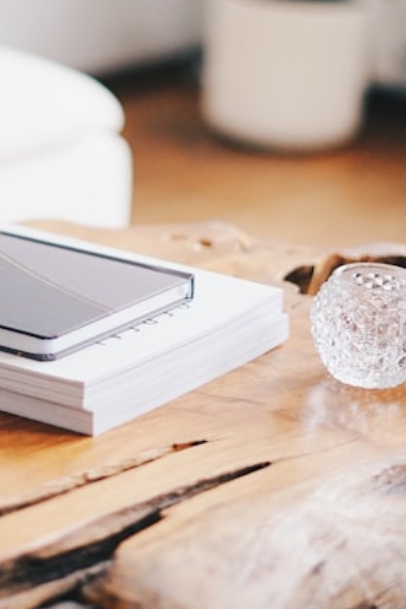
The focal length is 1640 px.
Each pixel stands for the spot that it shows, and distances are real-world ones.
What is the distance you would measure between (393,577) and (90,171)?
903 mm

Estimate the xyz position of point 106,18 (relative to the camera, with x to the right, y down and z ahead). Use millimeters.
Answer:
(-191, -567, 3223)

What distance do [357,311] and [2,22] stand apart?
2144mm

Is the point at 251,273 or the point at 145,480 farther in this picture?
the point at 251,273

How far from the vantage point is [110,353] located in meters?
0.87

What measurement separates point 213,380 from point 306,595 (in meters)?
0.22

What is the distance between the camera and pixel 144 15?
3.33 m

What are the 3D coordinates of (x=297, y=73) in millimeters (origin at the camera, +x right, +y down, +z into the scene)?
(171, -415, 2934)

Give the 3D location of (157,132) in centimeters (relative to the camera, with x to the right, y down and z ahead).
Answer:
(-8, -32, 301)

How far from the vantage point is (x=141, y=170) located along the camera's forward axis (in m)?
2.77

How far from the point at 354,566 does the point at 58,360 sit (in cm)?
20

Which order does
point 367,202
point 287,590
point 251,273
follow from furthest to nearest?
point 367,202
point 251,273
point 287,590

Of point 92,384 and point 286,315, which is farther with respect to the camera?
point 286,315

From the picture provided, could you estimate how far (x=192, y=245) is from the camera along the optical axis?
1130 millimetres

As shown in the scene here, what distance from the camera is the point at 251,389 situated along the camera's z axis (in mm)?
926

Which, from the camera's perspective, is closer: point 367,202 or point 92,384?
point 92,384

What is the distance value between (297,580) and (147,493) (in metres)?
0.09

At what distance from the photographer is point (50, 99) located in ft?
5.17

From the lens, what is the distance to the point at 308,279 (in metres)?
1.12

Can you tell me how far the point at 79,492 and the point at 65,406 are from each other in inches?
2.8

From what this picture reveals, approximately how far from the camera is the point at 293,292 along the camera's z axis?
108 centimetres

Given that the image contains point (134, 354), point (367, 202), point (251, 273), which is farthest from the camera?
point (367, 202)

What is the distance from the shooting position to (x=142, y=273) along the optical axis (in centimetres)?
96
